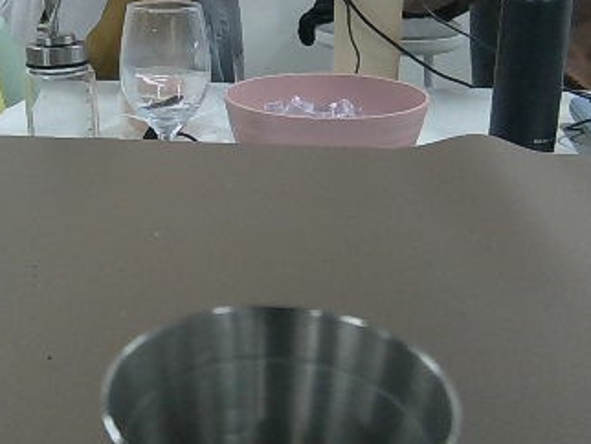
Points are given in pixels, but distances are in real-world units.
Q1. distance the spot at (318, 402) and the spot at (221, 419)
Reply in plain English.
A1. About 1.6 cm.

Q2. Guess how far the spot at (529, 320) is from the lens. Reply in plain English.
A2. The depth is 38.7 cm.

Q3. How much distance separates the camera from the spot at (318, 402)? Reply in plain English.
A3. Its depth is about 13.9 cm.

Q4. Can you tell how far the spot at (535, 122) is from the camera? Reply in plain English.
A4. It's about 92.5 cm away.

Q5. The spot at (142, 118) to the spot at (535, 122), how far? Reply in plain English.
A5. Straight line: 44.0 cm.

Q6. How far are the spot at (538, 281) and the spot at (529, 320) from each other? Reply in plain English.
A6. Straight line: 4.2 cm.

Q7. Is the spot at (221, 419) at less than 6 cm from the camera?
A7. No

